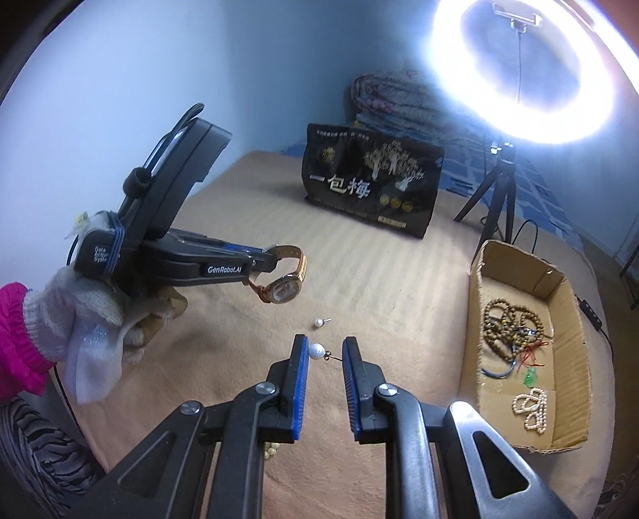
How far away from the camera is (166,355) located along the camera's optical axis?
0.806 ft

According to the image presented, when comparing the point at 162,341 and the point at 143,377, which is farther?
the point at 162,341

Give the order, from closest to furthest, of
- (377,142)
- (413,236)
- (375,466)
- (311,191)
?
(375,466), (377,142), (413,236), (311,191)

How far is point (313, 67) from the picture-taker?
2.125 feet

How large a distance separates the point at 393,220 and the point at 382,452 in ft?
1.072

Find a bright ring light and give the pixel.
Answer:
(522,68)

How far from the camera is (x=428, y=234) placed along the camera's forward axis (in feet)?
1.262

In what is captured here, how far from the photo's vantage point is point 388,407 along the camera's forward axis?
0.065 m

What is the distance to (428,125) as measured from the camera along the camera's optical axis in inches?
33.34

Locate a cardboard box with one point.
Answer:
(475,343)

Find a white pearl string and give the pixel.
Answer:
(528, 407)

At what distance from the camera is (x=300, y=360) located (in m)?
0.089

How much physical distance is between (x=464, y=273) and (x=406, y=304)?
120 millimetres

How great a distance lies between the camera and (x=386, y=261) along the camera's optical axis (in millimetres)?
341

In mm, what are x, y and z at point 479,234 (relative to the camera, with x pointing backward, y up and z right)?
(-390, 82, 298)

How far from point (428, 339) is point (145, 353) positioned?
0.349 m

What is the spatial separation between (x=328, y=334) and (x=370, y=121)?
1065mm

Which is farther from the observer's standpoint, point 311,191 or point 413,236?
point 311,191

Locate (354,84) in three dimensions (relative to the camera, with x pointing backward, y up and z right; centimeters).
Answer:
(-83.3, 85.4, 14.5)

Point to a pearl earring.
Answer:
(317,351)

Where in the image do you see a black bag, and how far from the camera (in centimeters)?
(375, 183), 36.9 centimeters

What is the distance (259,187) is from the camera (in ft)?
1.639
